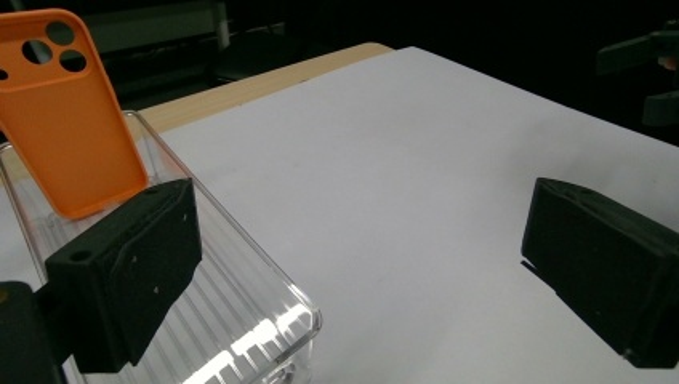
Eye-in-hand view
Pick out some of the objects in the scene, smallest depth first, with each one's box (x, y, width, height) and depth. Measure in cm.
1. clear plastic tray: [0, 112, 322, 272], 24.5 cm
2. orange phone case: [0, 10, 147, 209], 26.0 cm

